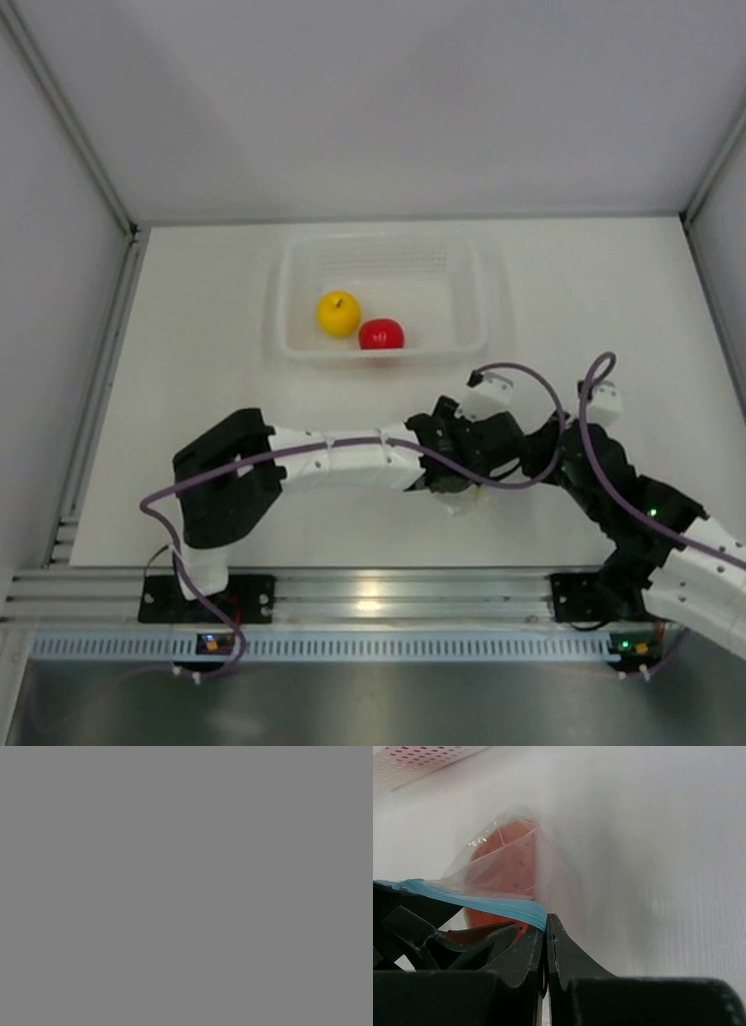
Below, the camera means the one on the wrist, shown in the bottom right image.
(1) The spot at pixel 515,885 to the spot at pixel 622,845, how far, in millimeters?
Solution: 105
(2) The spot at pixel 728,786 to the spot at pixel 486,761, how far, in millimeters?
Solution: 249
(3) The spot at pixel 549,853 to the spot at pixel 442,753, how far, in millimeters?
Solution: 174
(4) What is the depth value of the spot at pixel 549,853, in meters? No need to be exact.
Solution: 0.26
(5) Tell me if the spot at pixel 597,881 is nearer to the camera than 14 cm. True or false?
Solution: False.
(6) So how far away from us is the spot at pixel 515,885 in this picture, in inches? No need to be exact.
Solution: 10
